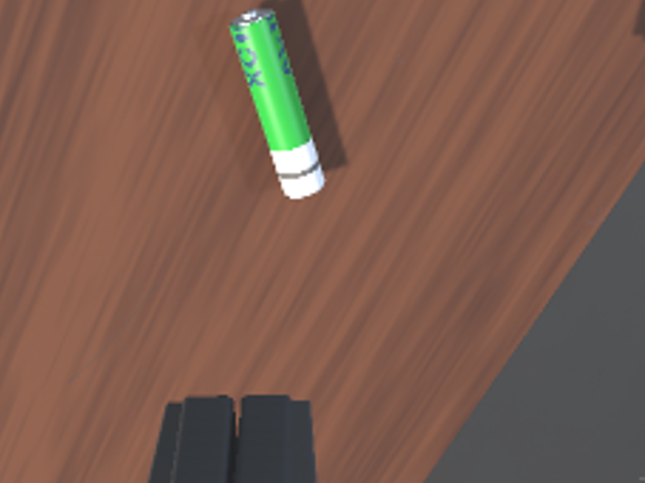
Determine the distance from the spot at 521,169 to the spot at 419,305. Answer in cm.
4.7 centimeters

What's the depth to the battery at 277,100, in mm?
196 millimeters

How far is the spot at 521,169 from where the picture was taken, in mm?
225 millimeters

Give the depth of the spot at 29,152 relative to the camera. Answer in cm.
20.4 centimeters

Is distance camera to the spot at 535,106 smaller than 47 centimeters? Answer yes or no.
yes

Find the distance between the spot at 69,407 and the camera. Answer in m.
0.238 meters

